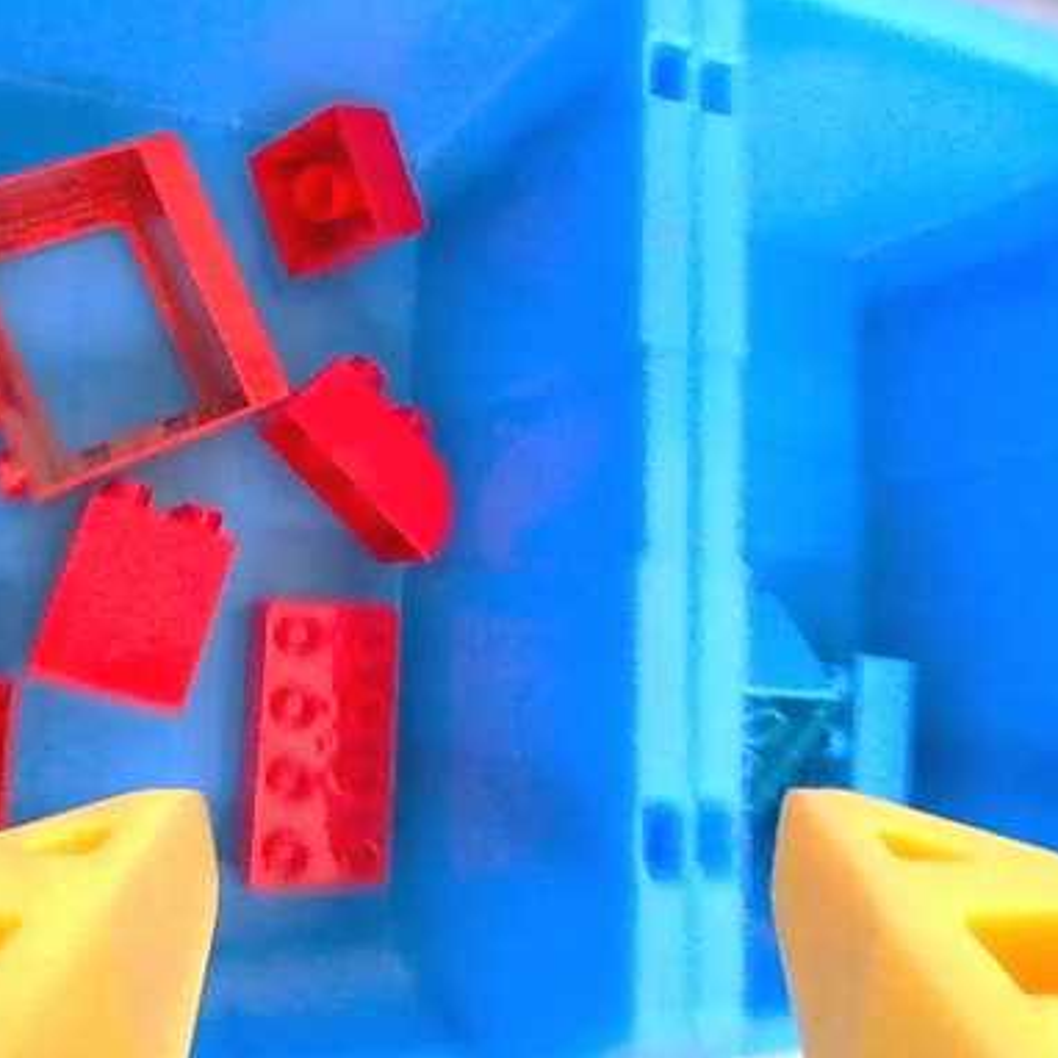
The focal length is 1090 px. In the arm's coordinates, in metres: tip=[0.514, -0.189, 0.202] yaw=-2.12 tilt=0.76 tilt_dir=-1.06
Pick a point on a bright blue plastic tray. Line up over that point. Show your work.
Bright blue plastic tray: at (674, 330)
Where the gripper would land: (177, 729)
Error right in the picture ≈ 0.065 m
Error up in the picture ≈ 0.072 m
Picture right, in the arm's axes = (cos(yaw), sin(yaw)) = (cos(-2.12), sin(-2.12)) = (-0.522, -0.853)
Picture up, in the arm's axes = (-sin(yaw), cos(yaw)) = (0.853, -0.522)
Move = error right · picture right + error up · picture up = 0.065 · (-0.522, -0.853) + 0.072 · (0.853, -0.522) = (0.027, -0.093) m
Goal = tip + move = (0.514, -0.189) + (0.027, -0.093) = (0.541, -0.282) m
Length of the move = √(0.027² + (-0.093)²) = 0.097 m
Lined up already (within 0.02 m)? 0.097 ≥ 0.02, so no
